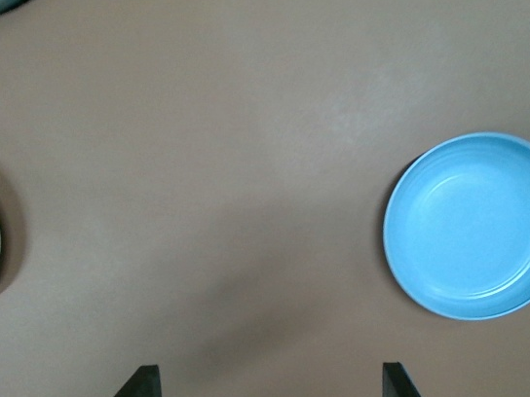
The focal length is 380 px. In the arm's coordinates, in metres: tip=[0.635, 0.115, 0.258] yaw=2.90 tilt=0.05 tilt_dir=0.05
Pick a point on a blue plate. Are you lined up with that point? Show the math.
Blue plate: at (481, 226)
Where the gripper would land: (296, 254)
Gap right in the image ≈ 0.204 m
Gap up in the image ≈ 0.032 m
Image right, in the arm's axes = (cos(yaw), sin(yaw)) = (cos(2.90), sin(2.90)) = (-0.971, 0.239)
Image up, in the arm's axes = (-sin(yaw), cos(yaw)) = (-0.239, -0.971)
Move = gap right · image right + gap up · image up = 0.204 · (-0.971, 0.239) + 0.032 · (-0.239, -0.971) = (-0.206, 0.018) m
New position = tip + move = (0.635, 0.115) + (-0.206, 0.018) = (0.429, 0.133) m
Distance to move = √((-0.206)² + 0.018²) = 0.207 m
Lined up (within 0.02 m)? 0.207 ≥ 0.02, so no
